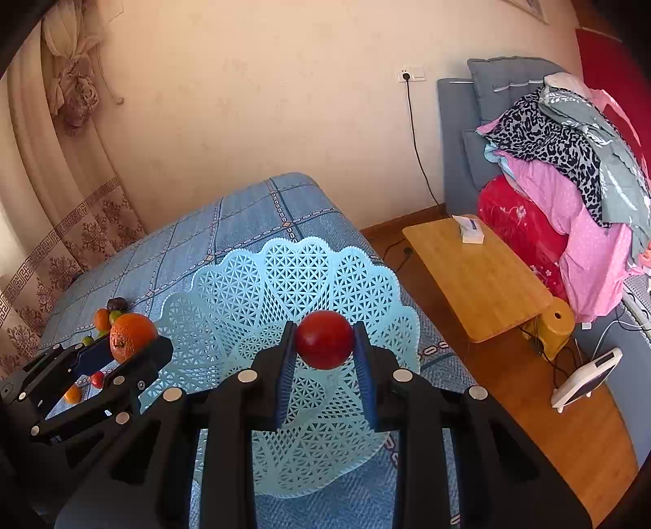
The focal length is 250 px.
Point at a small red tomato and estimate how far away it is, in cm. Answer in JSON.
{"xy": [324, 338], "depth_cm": 10.7}
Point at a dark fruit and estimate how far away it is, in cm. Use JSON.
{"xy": [118, 304], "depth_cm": 30.6}
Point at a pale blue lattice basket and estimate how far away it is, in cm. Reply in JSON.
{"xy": [234, 313], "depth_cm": 23.5}
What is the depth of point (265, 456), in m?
0.126
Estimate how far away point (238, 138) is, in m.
0.988
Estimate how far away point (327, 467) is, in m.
0.100
